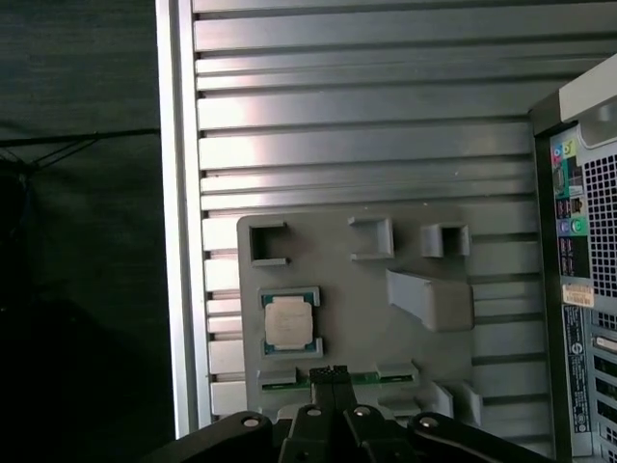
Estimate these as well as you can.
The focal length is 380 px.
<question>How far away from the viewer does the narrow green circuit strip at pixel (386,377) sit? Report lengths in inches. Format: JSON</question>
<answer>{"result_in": 13.7}</answer>
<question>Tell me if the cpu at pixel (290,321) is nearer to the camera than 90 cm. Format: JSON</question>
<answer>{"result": true}</answer>
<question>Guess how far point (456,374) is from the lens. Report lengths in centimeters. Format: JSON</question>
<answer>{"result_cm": 36.7}</answer>
